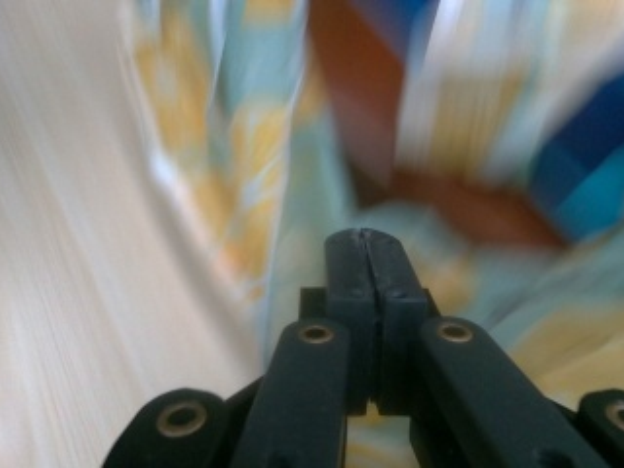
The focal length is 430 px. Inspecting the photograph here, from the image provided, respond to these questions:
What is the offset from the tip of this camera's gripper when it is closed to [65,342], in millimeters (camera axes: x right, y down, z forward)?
(-107, 36, 53)

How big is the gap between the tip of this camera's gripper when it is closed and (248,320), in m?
0.070

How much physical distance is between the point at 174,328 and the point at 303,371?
4.62 inches

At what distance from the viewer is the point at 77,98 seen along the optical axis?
8.11 inches

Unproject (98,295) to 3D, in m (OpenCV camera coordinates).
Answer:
(-0.086, 0.025, 0.172)

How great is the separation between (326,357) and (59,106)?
0.668 ft

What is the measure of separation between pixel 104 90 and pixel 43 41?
49 millimetres

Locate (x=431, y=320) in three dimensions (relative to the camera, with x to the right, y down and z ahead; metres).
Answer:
(0.021, 0.015, 0.074)

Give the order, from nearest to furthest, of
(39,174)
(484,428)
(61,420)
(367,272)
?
(484,428) < (367,272) < (61,420) < (39,174)

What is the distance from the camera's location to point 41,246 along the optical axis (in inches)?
7.09

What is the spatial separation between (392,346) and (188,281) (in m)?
0.114

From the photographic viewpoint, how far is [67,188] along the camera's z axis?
18.9cm

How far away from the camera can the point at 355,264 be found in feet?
0.303

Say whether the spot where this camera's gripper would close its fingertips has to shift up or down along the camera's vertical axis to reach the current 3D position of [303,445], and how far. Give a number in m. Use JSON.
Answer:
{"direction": "down", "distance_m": 0.018}

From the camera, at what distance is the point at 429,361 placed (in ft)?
0.213

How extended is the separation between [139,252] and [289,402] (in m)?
0.141

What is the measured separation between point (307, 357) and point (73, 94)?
0.203 meters

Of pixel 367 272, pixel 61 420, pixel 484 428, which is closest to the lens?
pixel 484 428

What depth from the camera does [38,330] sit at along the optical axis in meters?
0.168

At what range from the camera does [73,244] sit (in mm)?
180

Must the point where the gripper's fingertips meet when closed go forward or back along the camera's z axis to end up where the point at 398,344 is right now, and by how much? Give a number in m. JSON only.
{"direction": "back", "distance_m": 0.033}

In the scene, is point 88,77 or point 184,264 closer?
point 184,264

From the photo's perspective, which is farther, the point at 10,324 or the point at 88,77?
the point at 88,77

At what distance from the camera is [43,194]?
0.619 ft

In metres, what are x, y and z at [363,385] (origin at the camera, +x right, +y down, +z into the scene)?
(0.010, 0.028, 0.080)

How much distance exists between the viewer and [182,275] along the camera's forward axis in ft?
0.568

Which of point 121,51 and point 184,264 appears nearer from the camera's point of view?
point 184,264
